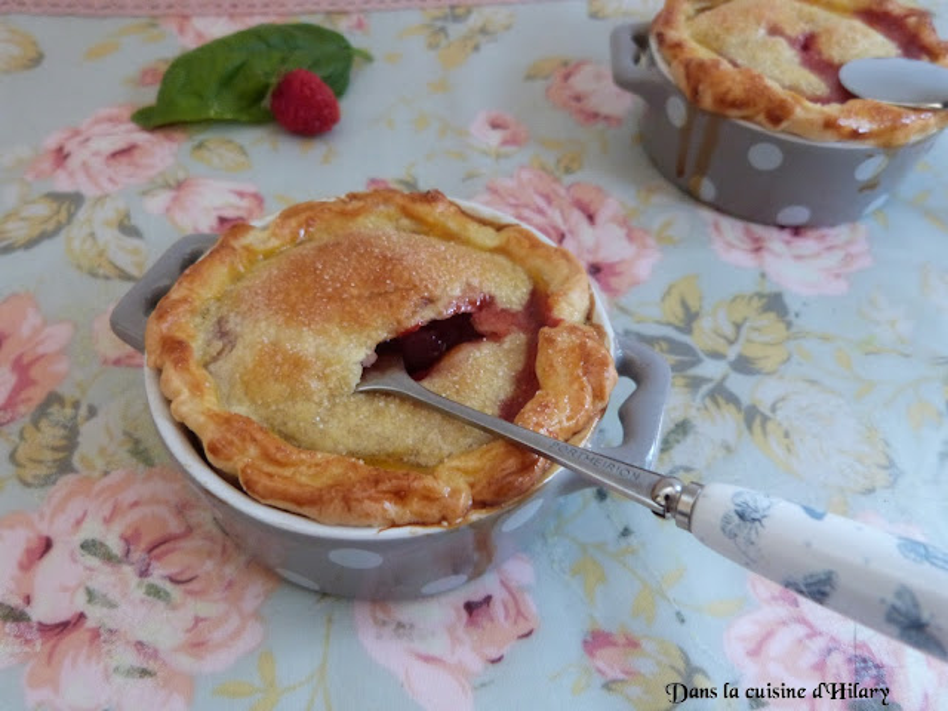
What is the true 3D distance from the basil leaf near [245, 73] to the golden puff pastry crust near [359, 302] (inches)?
5.5 in.
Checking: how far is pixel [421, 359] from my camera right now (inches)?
12.0 in.
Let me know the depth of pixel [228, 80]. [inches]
16.4 in.
